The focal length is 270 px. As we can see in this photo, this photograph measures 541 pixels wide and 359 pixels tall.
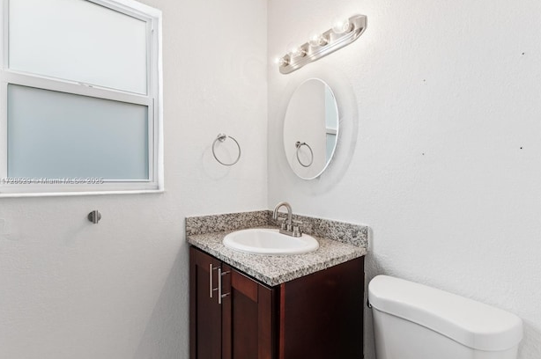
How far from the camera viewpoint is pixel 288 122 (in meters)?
1.65

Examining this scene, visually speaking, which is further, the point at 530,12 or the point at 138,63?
the point at 138,63

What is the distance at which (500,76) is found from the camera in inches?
34.9

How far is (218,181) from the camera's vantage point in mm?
1649

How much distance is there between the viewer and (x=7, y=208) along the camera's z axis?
111cm

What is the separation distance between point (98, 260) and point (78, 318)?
0.87ft

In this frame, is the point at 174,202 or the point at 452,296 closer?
the point at 452,296

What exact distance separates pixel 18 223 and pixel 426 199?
1.66 metres

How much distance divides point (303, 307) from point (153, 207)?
2.99 ft

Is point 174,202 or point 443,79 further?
point 174,202

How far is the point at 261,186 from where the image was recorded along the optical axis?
183 cm

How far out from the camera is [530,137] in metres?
0.83

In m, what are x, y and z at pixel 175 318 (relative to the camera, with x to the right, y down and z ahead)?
(-0.53, 0.78, 1.51)

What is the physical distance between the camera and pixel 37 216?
1163mm

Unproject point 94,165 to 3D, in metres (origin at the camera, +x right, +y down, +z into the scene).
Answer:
(-0.88, -0.07, 1.37)

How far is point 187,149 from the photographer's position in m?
1.53

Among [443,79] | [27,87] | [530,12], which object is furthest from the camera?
[27,87]

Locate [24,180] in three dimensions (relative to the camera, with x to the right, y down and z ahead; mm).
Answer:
(-1086, 6, 1206)

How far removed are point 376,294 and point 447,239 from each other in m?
0.34

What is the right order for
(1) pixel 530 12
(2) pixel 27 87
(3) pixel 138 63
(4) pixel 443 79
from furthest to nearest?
(3) pixel 138 63
(2) pixel 27 87
(4) pixel 443 79
(1) pixel 530 12

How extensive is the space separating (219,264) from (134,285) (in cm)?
52

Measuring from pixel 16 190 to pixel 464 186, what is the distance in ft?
5.94

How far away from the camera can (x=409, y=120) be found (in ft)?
3.67
